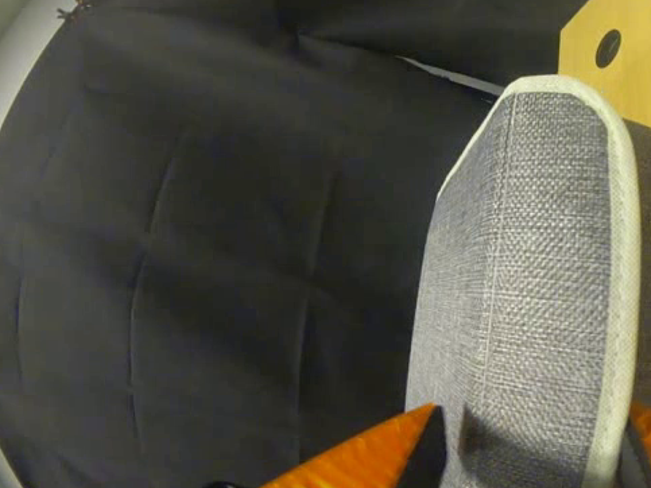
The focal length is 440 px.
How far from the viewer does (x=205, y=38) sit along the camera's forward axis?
994 mm

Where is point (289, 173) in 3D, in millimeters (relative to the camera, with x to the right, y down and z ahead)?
(-84, -166, 941)

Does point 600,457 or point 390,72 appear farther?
point 390,72

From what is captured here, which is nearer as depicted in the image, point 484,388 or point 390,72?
point 484,388

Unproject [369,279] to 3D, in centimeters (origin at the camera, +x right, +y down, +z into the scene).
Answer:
(8.9, 8.2, 89.8)

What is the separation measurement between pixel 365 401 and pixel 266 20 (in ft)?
3.20

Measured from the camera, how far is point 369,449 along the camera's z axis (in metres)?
0.12

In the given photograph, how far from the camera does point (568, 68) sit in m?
0.54

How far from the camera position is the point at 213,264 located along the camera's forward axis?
92.1 cm

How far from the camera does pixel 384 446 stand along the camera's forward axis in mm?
116

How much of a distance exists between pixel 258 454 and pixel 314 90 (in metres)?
0.89

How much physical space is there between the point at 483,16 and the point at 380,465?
0.84 metres

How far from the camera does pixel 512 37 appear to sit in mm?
717

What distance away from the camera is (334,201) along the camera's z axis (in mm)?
925

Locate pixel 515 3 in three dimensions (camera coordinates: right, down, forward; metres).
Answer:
(0.280, -0.483, 0.610)

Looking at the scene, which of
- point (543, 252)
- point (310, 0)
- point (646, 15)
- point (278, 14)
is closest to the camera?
point (543, 252)

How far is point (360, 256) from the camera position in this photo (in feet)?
2.97

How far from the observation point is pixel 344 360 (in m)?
0.87

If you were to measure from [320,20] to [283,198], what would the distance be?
0.45 meters

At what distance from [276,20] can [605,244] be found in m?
1.03

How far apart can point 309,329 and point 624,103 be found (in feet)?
2.38

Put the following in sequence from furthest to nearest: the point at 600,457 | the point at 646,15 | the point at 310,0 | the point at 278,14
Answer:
the point at 278,14 → the point at 310,0 → the point at 646,15 → the point at 600,457

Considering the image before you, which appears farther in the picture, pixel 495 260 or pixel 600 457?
pixel 495 260
